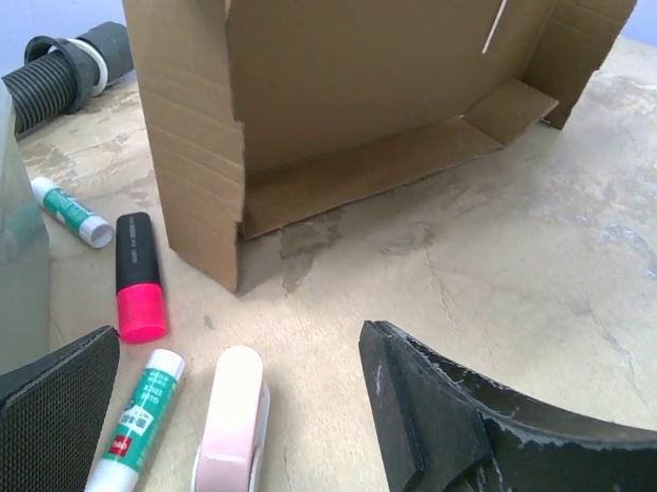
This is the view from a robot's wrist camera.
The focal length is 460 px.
If a crop mistakenly cut the black ribbed hose @ (64, 68) out of the photo, which half was removed, left or right? -> Left.
To spot the glue stick @ (137, 426) near the end of an edge-to-edge sweep of the photo, should the sweep begin at the right or left edge? -> Right.
In a depth map coloured red for near and blue for far, would the black ribbed hose @ (64, 68) be bluer than the glue stick @ (137, 426)? -> Yes.
To move the glue stick @ (137, 426) away from the middle of the image, do I slide it right or left? -> Left.
If this image were rotated 180 degrees, which side of the black ribbed hose @ (64, 68) would the gripper be on, right or left? -> Left.
In a depth map from this camera where larger values mean farther, would the glue stick @ (137, 426) have a smaller value than the black ribbed hose @ (64, 68)? -> Yes.
